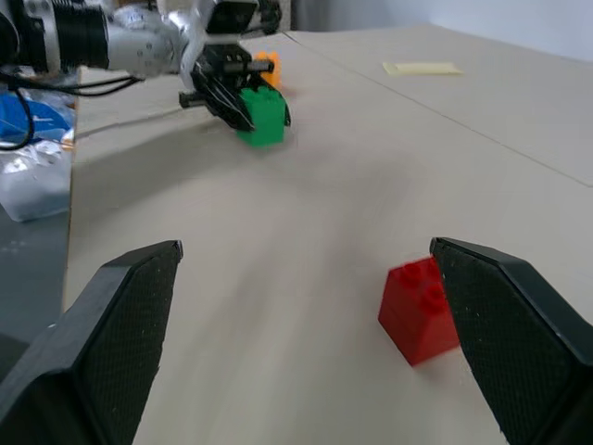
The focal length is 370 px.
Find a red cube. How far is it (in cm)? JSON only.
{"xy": [414, 314], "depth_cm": 16.2}
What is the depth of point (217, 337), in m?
0.19
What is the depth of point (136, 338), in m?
0.07
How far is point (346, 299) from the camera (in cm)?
20.5
